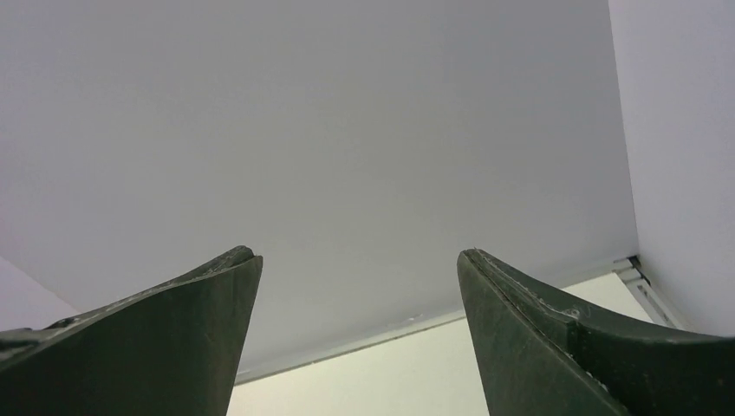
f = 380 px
**does the spot at 508,57 sit further than 40cm away from the lens
Reply YES or NO.**
YES

**How far away does the spot at 137,270 sit from the point where this was shot? (Unit: cm) No need to be exact.**
Approximately 82cm

**How far away from the viewer does the spot at 324,224 sit? (Unit: cm) No need to be exact.**
Approximately 74cm

**Estimate how far from the lens the spot at 356,373 is. (Unit: cm) No need to be exact.**
Approximately 84cm

**What's the depth to the spot at 355,189? (Unit: cm) No need to be exact.**
Approximately 69cm

